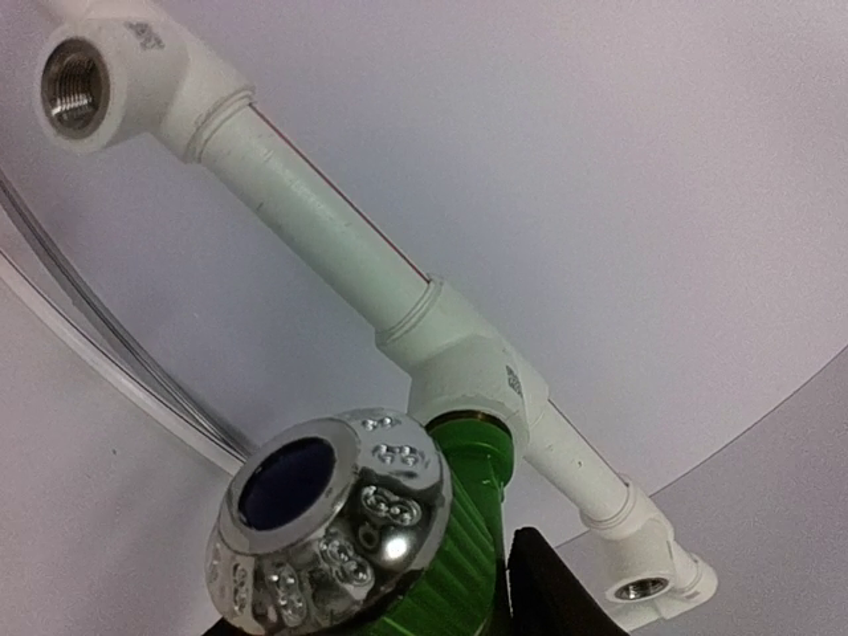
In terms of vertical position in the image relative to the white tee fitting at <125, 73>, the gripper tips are further down.
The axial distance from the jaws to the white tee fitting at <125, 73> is 44 mm.
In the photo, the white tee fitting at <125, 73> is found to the left of the gripper.
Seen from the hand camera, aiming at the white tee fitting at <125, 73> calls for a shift up.
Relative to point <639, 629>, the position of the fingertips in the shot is higher.
